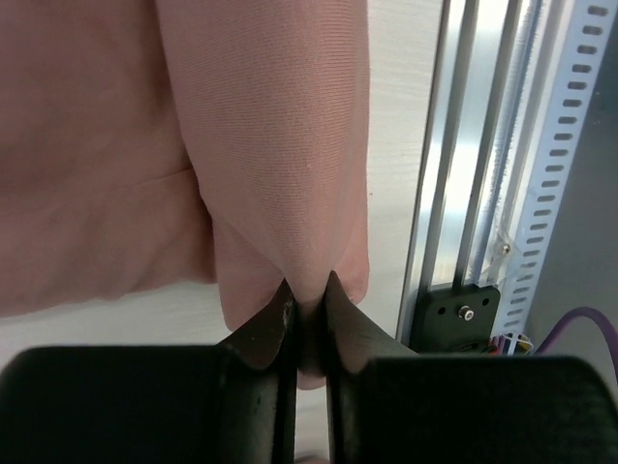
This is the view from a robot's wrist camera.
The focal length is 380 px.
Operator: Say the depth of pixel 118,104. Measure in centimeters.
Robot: 16.5 centimeters.
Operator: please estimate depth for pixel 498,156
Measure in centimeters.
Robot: 24.7 centimeters.
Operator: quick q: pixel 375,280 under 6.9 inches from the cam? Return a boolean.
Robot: False
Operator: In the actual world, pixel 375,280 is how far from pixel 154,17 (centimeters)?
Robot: 18.7 centimeters.
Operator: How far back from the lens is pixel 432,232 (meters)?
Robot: 0.252 meters.
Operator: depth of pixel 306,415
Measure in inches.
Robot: 10.8 inches.
